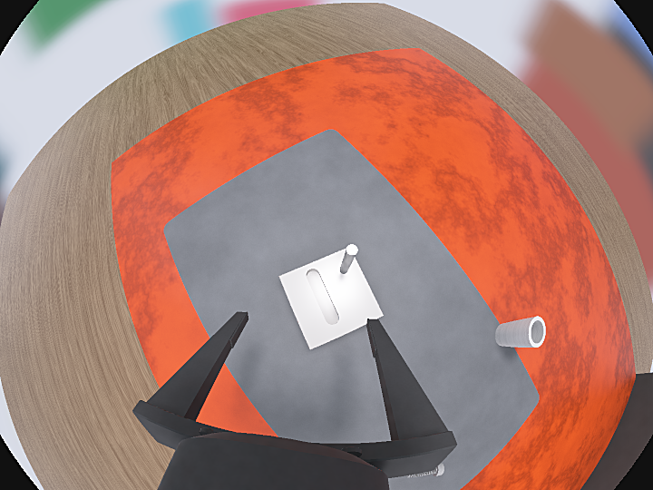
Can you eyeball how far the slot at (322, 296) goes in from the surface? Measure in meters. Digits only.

0.009

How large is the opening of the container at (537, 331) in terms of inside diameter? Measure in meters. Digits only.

0.023

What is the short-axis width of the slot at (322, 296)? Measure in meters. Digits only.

0.012

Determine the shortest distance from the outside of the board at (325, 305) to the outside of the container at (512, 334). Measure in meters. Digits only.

0.139

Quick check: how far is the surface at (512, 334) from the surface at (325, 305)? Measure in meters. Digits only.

0.192

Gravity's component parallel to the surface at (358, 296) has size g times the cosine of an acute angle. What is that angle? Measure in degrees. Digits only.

90

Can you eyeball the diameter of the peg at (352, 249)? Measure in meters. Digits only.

0.008

